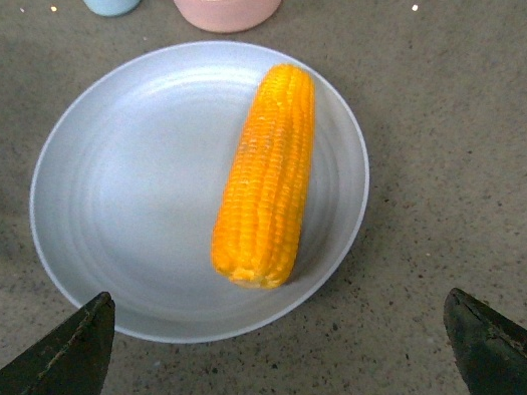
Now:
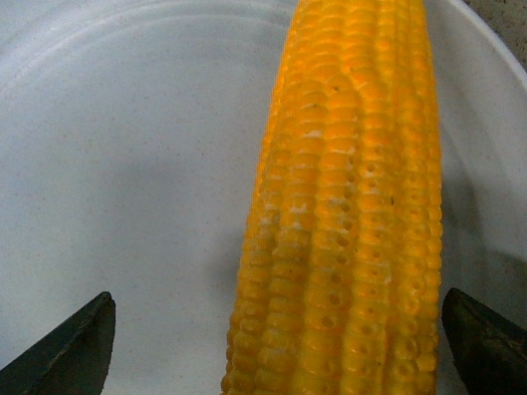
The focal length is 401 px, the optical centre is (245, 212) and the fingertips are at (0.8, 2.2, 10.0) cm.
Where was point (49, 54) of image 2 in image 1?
[146, 95]
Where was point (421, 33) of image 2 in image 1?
[307, 91]
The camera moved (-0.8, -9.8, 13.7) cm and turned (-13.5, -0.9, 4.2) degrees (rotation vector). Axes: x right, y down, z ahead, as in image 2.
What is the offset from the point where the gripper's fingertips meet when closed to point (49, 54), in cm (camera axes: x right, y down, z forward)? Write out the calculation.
Match in image 1: (146, 95)
Lens distortion: small
With the camera's turn undone = (146, 95) rotated by (13.5, 0.9, -4.2) degrees = (130, -8)
Shift in x = 130 - 49 = 81 px
Pixels from centre = 130 - 245 = -115 px
Depth = (focal length · move right - pixels from centre · move ahead) / shift = (401 · (-0.8) - (-115) · 13.7) / 81 = (-320.8 - (-1575.5)) / 81 = 1254.7 / 81 = 15.5 cm
Right of the camera = (x - centre x) · depth / focal length = (49 - 245) · 15.5 / 401 = -7.6 cm
Down from the camera = (y - centre y) · depth / focal length = (54 - 212) · 15.5 / 401 = -6.1 cm
From the fingertips = (right, down, depth) - fingertips = (-7.6, -6.1, 15.5) - (0.8, 2.2, 10.0) = (-8.4, -8.3, 5.5) cm
Between the fingers? no
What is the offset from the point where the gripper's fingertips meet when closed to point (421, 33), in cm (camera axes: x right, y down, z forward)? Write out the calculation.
Match in image 1: (307, 91)
Lens distortion: small
With the camera's turn undone = (307, 91) rotated by (13.5, 0.9, -4.2) degrees = (307, -28)
Shift in x = 307 - 421 = -114 px
Pixels from centre = 307 - 245 = 62 px
Depth = (focal length · move right - pixels from centre · move ahead) / shift = (401 · (-0.8) - 62 · 13.7) / (-114) = (-320.8 - 849.4) / (-114) = -1170.2 / (-114) = 10.3 cm
Right of the camera = (x - centre x) · depth / focal length = (421 - 245) · 10.3 / 401 = 4.5 cm
Down from the camera = (y - centre y) · depth / focal length = (33 - 212) · 10.3 / 401 = -4.6 cm
From the fingertips = (right, down, depth) - fingertips = (4.5, -4.6, 10.3) - (0.8, 2.2, 10.0) = (3.7, -6.8, 0.3) cm
Between the fingers? no
